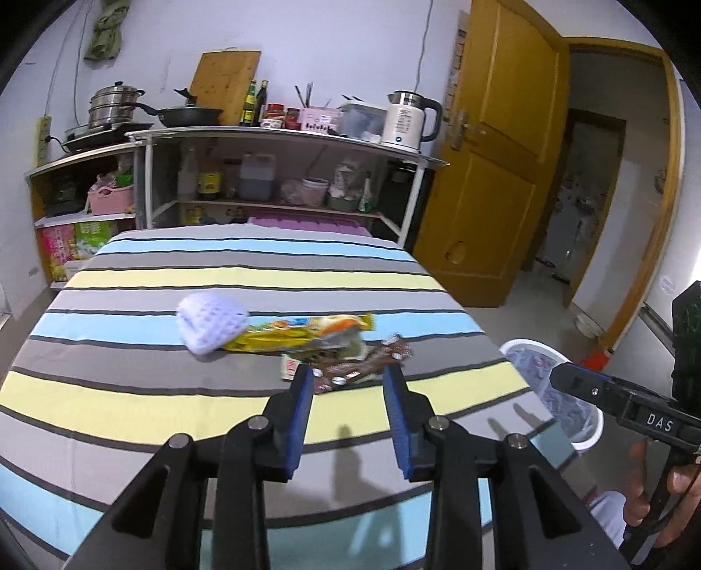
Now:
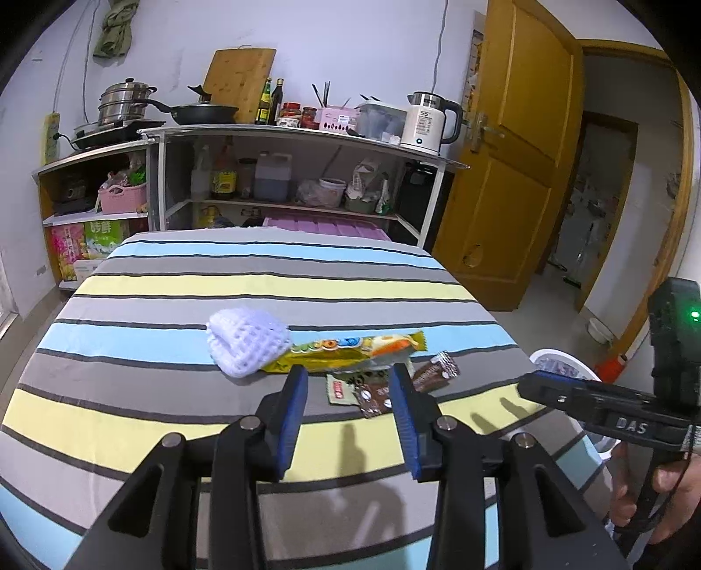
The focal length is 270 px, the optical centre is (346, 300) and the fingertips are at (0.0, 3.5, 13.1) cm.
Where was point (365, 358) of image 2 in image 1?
[314, 336]
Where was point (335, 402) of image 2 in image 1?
[287, 378]
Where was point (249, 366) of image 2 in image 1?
[208, 343]
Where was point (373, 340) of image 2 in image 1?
[321, 320]
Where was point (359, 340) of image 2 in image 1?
[308, 320]
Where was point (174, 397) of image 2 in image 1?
[147, 373]
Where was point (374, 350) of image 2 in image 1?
[322, 329]
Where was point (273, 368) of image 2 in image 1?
[233, 346]
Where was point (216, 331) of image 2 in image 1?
[184, 314]
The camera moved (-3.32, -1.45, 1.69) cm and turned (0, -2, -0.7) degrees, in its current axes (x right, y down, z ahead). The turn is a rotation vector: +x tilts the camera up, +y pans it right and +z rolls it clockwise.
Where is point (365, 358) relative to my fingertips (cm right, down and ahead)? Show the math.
Same point in image 1: (314, 336)
Lens distortion: small
Without the rotation = (314, 336) rotated by (0, 2, 0.7) degrees = (323, 336)
Shift in x = 323 − 365 = -42 px
Pixels from centre = 323 − 346 = -23 px
Depth = (focal length × move right − pixels from centre × move ahead) ÷ shift = (270 × (-3.32) − (-23) × 1.69) ÷ (-42) = (-896.4 − (-38.87)) ÷ (-42) = -857.53 ÷ (-42) = 20.4 cm
Right of the camera = (x − centre x) × depth ÷ focal length = (365 − 346) × 20.4 ÷ 270 = 1.4 cm
Down from the camera = (y − centre y) × depth ÷ focal length = (358 − 300) × 20.4 ÷ 270 = 4.4 cm
Offset = (right, down, depth) − fingertips = (1.4, 4.4, 20.4) − (0.0, 3.5, 13.1) = (1.4, 0.9, 7.3) cm
If I closed now, would that point be between the fingertips? no
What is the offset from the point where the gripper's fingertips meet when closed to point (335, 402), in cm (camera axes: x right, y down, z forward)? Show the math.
Same point in image 1: (287, 378)
Lens distortion: small
Without the rotation = (287, 378) rotated by (0, 2, 0.7) degrees = (296, 377)
Shift in x = 296 − 335 = -39 px
Pixels from centre = 296 − 346 = -50 px
Depth = (focal length × move right − pixels from centre × move ahead) ÷ shift = (270 × (-3.32) − (-50) × 1.69) ÷ (-39) = (-896.4 − (-84.5)) ÷ (-39) = -811.9 ÷ (-39) = 20.8 cm
Right of the camera ≈ -0.9 cm
Down from the camera ≈ 8.2 cm
Offset = (right, down, depth) − fingertips = (-0.9, 8.2, 20.8) − (0.0, 3.5, 13.1) = (-0.9, 4.7, 7.7) cm
If I closed now, would that point be between the fingertips? no
